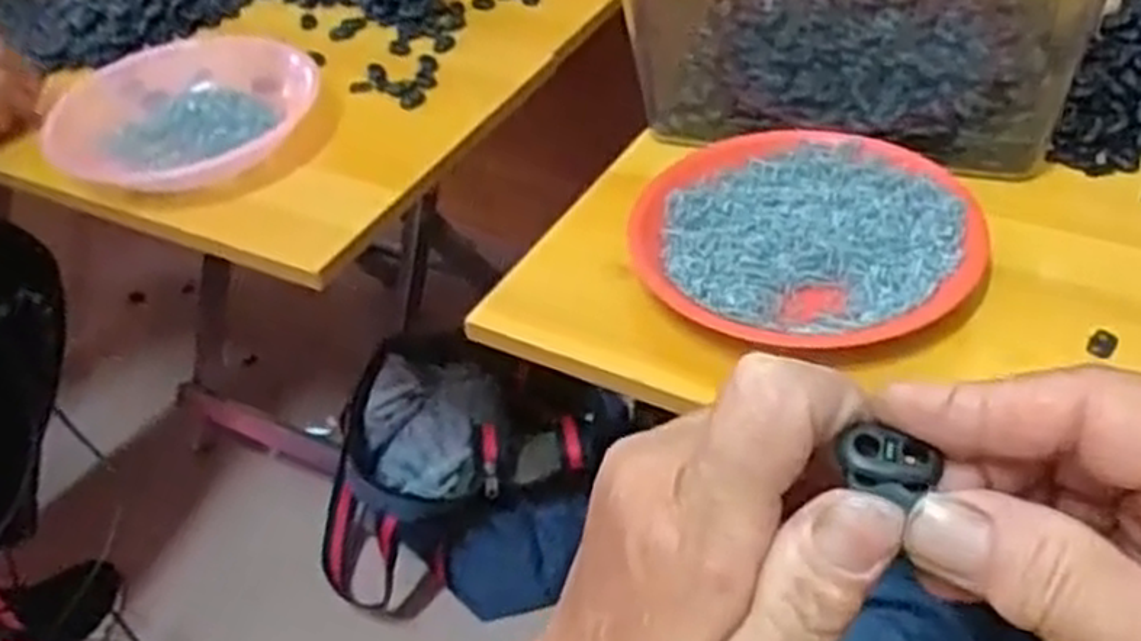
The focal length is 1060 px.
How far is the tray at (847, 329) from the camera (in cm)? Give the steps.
Opposite edges: (627, 238), (989, 238)
Physical span ~ 21.2 cm
Span in the image = 989 - 627 = 362 px
Depth = focal length * physical span / span in the image = 1060 * 21.2 / 362 = 62.1 cm
